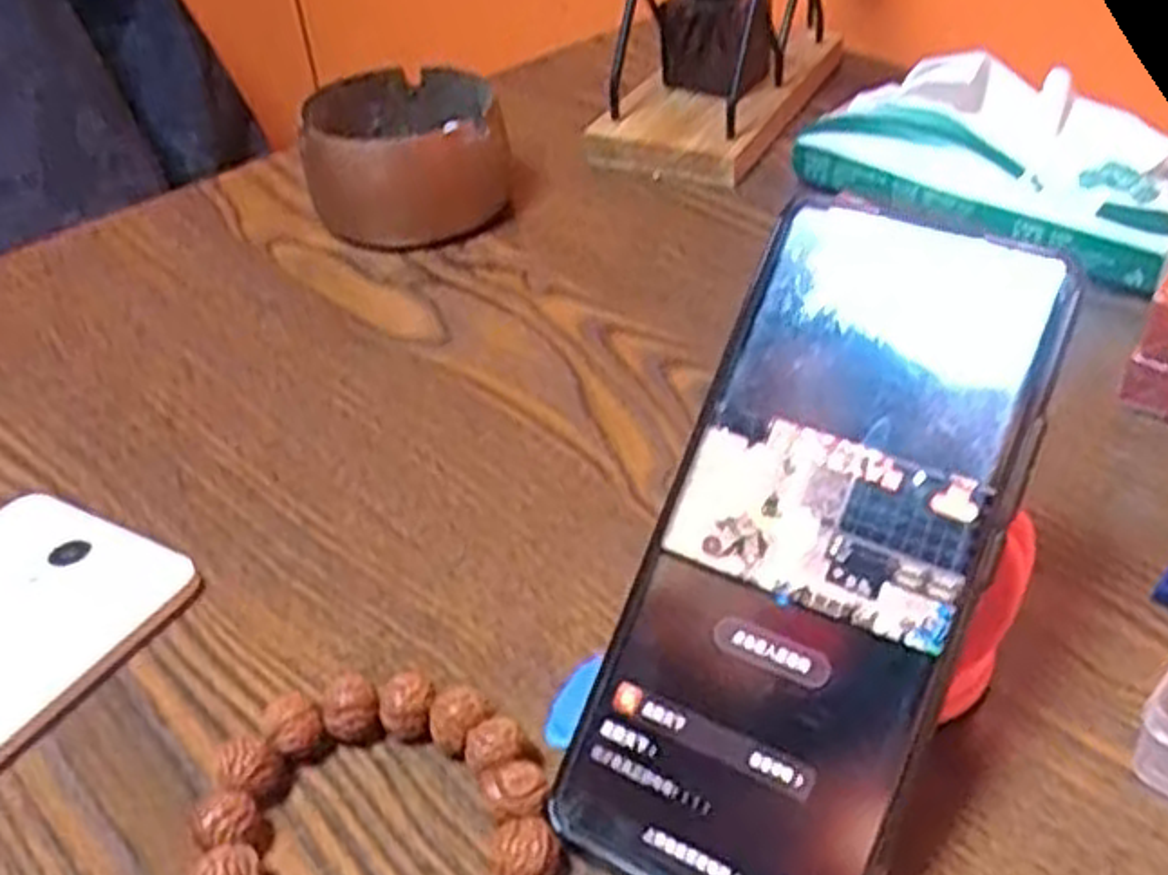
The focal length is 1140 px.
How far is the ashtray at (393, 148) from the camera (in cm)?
51.1
